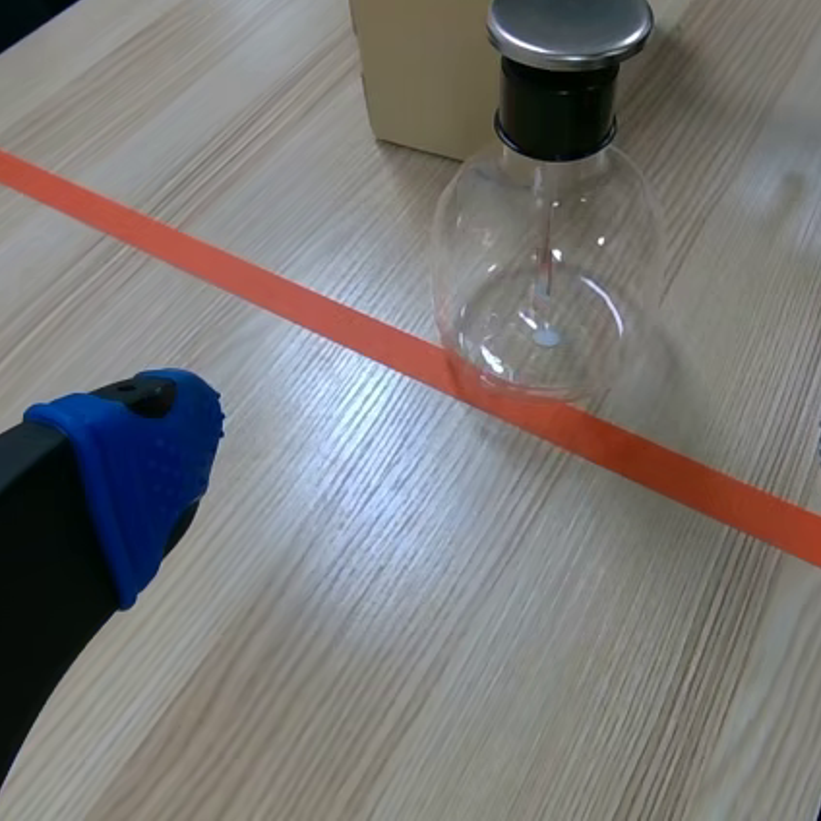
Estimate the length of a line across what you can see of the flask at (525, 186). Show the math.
Physical span: about 7.4 cm
Opposite edges: (448, 186), (647, 186)
Span in pixels = 647 - 448 = 199 px
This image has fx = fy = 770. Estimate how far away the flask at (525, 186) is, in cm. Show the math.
Distance = focal length * physical span / span in pixels = 770 * 7.4 / 199 = 28.6 cm
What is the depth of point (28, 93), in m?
0.477
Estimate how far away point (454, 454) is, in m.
0.316
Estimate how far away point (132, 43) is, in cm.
50.4
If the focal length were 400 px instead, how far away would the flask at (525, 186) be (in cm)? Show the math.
Distance = focal length * physical span / span in pixels = 400 * 7.4 / 199 = 14.9 cm
